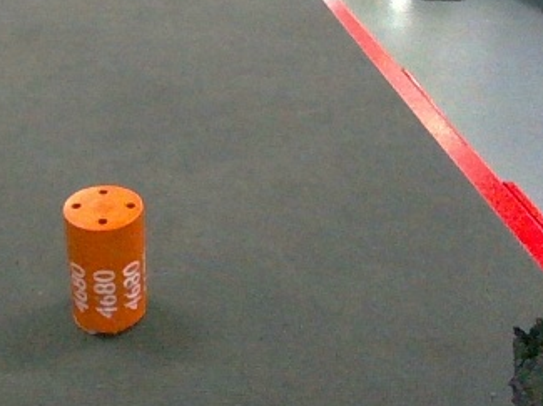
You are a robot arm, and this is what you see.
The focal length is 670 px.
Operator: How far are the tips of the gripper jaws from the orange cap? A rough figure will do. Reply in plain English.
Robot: Approximately 27cm.
